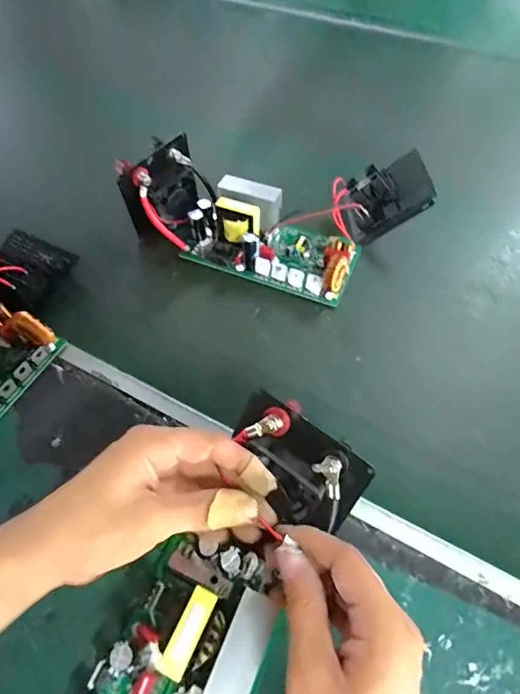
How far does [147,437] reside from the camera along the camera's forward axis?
0.257 m

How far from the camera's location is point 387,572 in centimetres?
31.3

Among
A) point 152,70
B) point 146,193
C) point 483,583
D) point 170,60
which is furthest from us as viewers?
point 152,70

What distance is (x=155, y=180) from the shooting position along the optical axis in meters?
0.469

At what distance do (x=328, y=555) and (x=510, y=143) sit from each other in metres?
0.914

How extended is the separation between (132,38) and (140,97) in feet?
0.793

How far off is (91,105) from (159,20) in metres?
0.519

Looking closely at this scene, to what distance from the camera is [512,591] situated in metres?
0.307

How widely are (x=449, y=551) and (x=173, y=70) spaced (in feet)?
4.763

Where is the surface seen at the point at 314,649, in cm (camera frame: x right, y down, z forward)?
(2.6, 14.4, 20.6)

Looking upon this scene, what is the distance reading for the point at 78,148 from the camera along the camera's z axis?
5.219 feet

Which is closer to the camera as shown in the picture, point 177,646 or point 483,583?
point 177,646

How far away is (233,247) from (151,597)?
0.344 meters

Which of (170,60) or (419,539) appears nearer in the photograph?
(419,539)

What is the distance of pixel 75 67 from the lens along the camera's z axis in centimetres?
130.6

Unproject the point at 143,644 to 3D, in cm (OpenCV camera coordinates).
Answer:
(-7.7, 19.7, 28.7)

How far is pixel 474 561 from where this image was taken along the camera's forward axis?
321mm

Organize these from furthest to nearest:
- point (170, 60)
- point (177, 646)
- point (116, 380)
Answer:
point (170, 60)
point (116, 380)
point (177, 646)

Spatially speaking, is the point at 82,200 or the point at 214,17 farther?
the point at 82,200

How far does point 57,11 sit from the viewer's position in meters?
1.145

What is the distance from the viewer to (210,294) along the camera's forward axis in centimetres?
47.5

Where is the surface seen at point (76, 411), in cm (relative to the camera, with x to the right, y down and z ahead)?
(-17.2, 6.1, 40.8)

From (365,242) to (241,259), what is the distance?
148 millimetres
